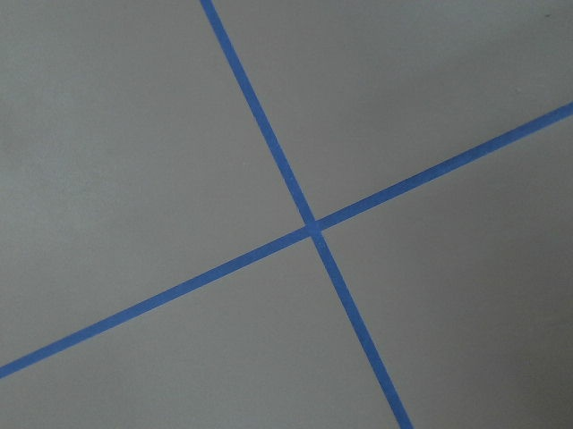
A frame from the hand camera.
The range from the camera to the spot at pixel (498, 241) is 349 mm.
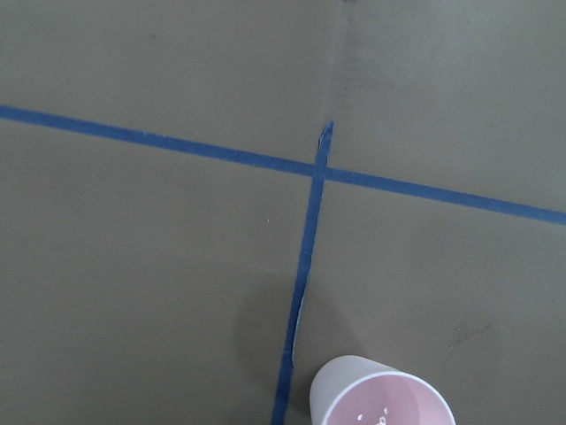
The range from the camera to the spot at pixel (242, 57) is 321 mm.
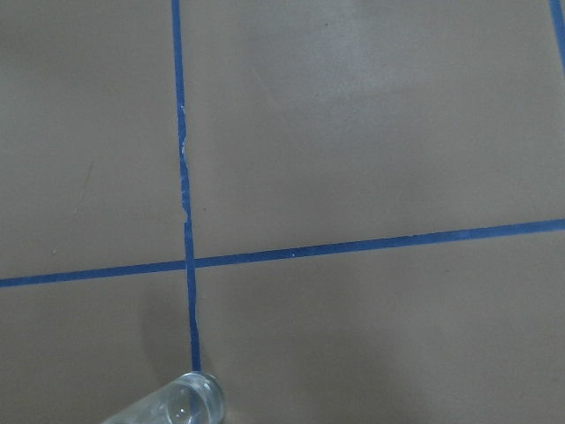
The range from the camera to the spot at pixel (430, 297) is 395 mm.
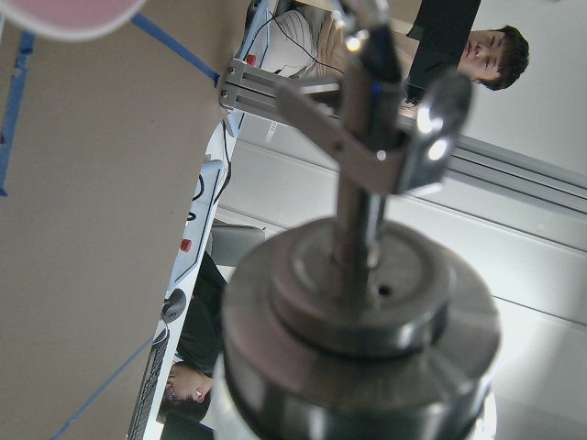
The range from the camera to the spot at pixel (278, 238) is 146 mm.
